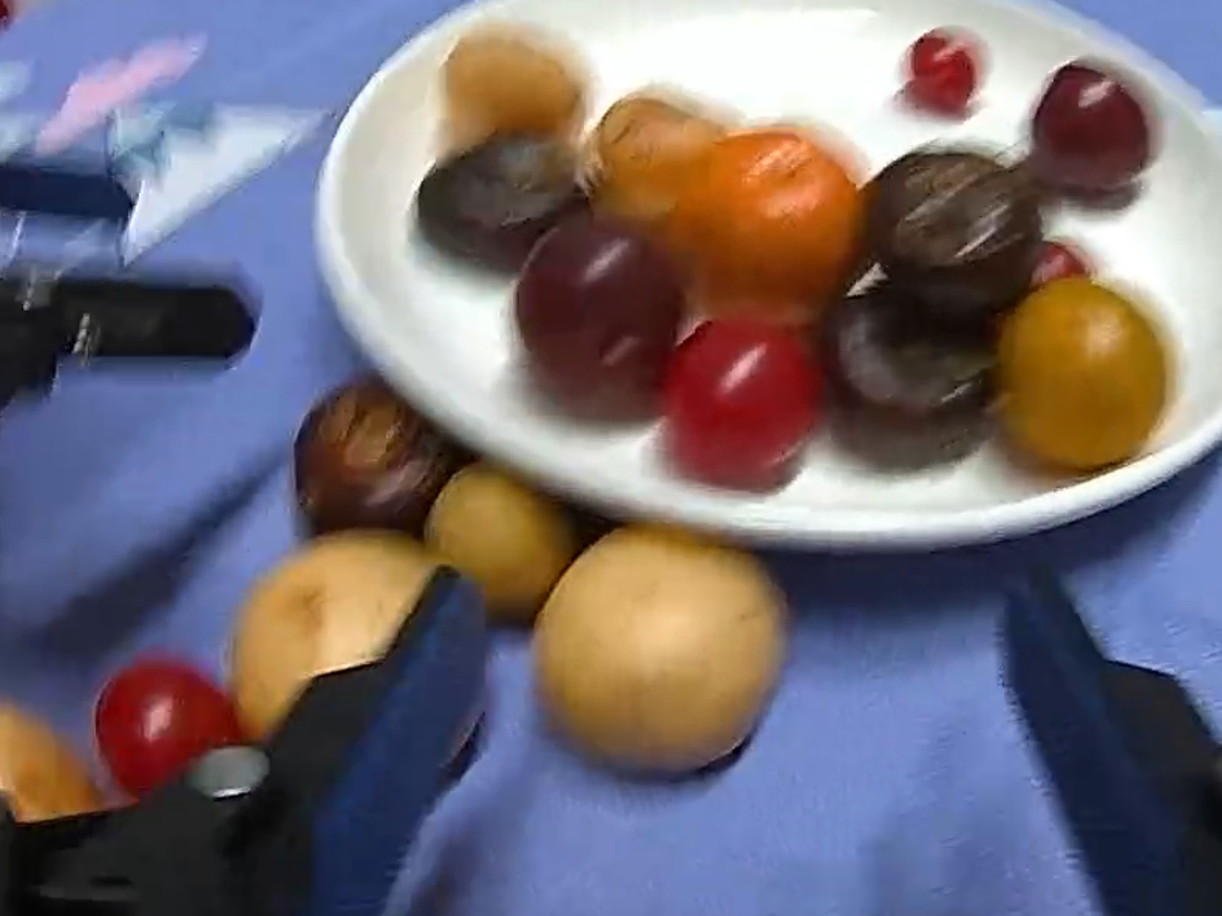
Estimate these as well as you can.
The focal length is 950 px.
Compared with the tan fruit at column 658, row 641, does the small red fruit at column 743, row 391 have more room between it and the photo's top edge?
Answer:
no
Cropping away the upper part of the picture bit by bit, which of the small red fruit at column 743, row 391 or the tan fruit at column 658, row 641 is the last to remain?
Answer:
the tan fruit
